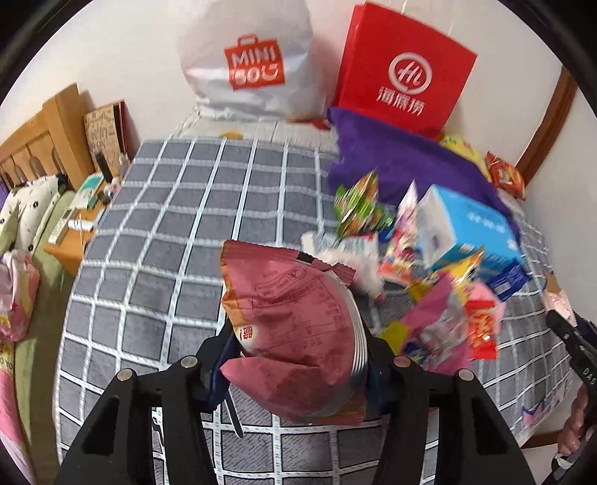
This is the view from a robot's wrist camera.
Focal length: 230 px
Input: Tell me how far into the scene the point at (211, 300) sits, measured from the camera.
Output: about 17.4 cm
Input: Depth reading at the point at (424, 82)?
Output: about 27.5 cm
Input: Camera-to-point at (398, 243) range?
Output: about 20.1 cm
Input: Would the point at (335, 450) be farther from the viewpoint than the point at (148, 289)? Reply YES or NO.
Output: NO
Input: depth of the point at (165, 190)
Output: about 22.9 cm
Input: What distance separates the point at (176, 154) from the point at (398, 243)?
Output: about 28.7 cm
Input: Tell me the distance from the camera to the point at (176, 154).
Output: about 25.1 cm
